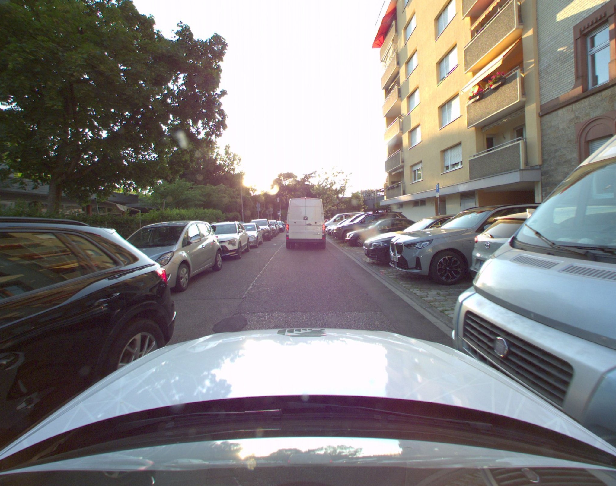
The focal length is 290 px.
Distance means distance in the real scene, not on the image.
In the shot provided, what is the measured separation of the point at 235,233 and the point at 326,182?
5123 centimetres

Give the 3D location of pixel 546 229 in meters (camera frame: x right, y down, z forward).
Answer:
(2.04, -0.12, 2.60)

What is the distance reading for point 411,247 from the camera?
6.84 m

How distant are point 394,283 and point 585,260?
506 cm

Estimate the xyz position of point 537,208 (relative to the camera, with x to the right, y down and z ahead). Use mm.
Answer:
(2145, -327, 2825)

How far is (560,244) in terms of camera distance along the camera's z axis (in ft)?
7.37

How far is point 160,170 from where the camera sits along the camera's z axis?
1513 cm

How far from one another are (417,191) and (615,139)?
68.0 feet

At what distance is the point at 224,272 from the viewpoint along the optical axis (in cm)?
884

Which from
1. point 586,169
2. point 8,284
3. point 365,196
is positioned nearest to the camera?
point 8,284

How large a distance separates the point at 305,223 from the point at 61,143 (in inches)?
373

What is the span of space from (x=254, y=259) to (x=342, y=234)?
27.0 feet

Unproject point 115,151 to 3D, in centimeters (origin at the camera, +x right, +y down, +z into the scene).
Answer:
(-660, -308, 950)

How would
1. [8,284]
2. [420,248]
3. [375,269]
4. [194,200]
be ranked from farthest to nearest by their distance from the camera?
[194,200]
[375,269]
[420,248]
[8,284]

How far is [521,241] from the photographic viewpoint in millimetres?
2714

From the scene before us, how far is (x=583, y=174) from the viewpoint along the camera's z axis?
2657 mm

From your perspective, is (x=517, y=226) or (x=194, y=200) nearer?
(x=517, y=226)

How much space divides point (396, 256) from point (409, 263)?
51 centimetres

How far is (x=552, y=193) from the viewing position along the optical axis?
280 centimetres

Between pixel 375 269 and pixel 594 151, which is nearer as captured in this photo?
pixel 594 151

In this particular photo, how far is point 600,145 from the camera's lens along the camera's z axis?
2802mm

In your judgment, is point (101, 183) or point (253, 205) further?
point (253, 205)

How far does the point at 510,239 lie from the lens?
2.84m
